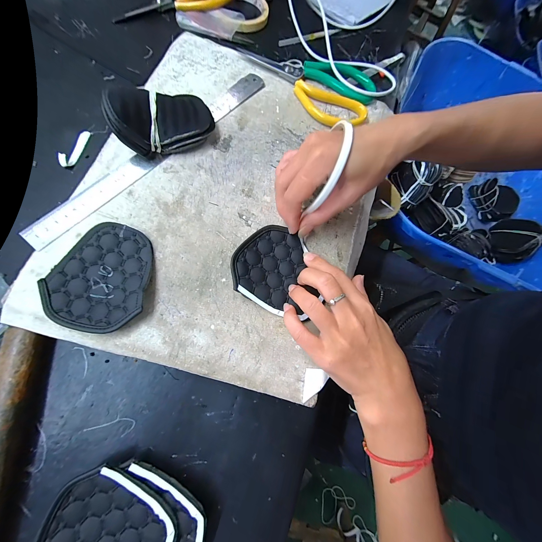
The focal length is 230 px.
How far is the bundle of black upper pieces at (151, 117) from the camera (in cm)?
24.9
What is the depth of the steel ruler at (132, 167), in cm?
26.0
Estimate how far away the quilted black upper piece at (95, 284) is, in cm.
21.4
